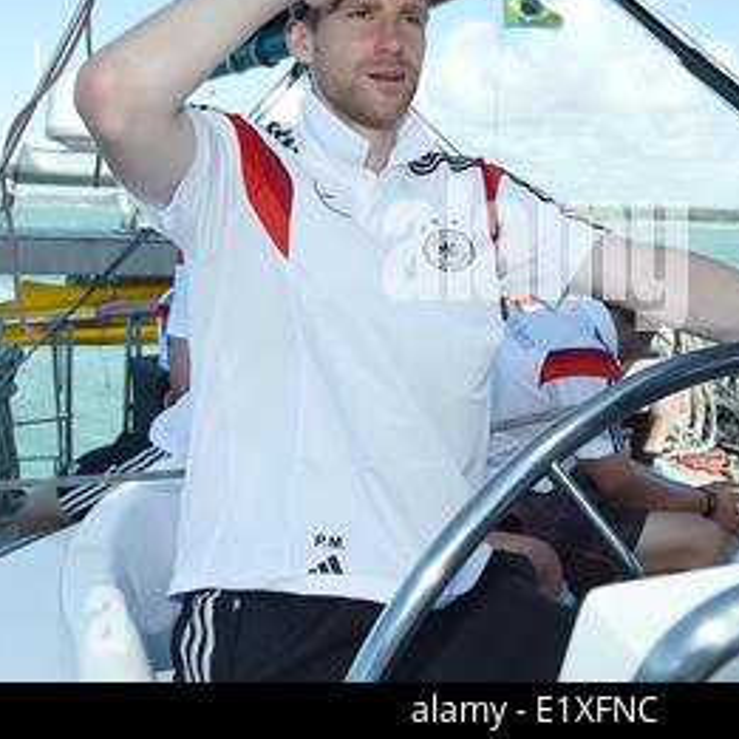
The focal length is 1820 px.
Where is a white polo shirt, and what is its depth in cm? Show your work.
Location: (341, 346)
Edge pixels: (290, 590), (409, 120)
Apparent span = sqrt((409 - 290)**2 + (590 - 120)**2) = 485 px
Real span ~ 68.6 cm
Distance from the camera = focal length * real span / apparent span = 1820 * 68.6 / 485 = 257.4 cm
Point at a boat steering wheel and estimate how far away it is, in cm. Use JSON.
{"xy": [562, 448], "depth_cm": 231.2}
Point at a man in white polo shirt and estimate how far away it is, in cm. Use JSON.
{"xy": [366, 321], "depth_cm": 258.0}
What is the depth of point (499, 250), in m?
2.833
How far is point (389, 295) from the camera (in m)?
2.607
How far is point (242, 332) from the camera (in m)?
2.550
